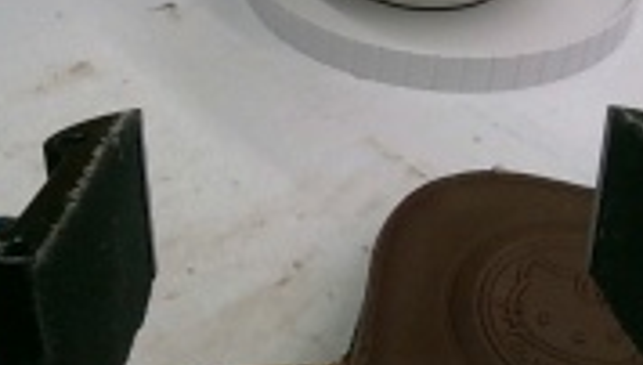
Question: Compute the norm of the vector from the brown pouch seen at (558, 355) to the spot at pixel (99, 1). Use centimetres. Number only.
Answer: 23.5

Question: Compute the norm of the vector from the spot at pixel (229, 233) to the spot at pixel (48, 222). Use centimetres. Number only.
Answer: 15.4

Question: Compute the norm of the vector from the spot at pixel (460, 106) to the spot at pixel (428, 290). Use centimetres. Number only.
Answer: 11.0

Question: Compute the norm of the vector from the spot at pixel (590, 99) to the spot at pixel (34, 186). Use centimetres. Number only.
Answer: 19.3

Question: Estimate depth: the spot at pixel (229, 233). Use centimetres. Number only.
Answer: 23.2

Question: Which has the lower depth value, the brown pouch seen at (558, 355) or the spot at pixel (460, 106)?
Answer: brown pouch seen at (558, 355)

